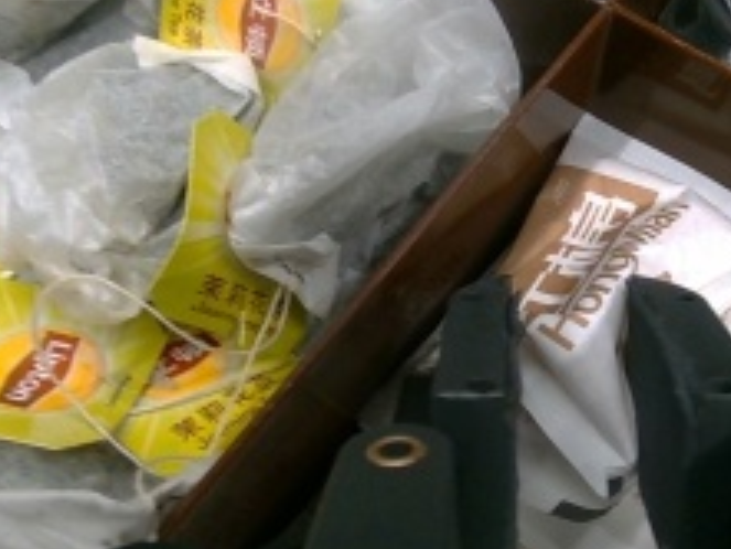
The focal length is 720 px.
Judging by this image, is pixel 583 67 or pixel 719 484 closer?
pixel 719 484

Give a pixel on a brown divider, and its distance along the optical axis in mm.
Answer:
(726,114), 108 mm

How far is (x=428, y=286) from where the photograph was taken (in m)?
0.113

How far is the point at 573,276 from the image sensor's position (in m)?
0.099

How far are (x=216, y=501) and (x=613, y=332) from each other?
0.181 ft

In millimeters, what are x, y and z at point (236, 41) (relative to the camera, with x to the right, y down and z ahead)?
(-21, -39, 129)

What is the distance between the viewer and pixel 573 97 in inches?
4.65

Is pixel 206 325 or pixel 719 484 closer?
pixel 719 484

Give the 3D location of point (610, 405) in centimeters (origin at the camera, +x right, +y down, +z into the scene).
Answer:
(3.2, 1.7, 9.0)

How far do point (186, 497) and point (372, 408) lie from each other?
27mm

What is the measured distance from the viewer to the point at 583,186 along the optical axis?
10.9cm

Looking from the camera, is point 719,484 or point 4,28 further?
point 4,28

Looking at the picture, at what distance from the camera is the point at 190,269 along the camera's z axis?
0.337 ft

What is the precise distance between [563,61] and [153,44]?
6.8 cm

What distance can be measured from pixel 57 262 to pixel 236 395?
0.029m

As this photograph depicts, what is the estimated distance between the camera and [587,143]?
115 mm

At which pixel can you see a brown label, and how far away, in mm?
(593,256), 100 mm

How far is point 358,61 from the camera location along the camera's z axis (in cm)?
11.0

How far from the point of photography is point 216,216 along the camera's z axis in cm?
10.5
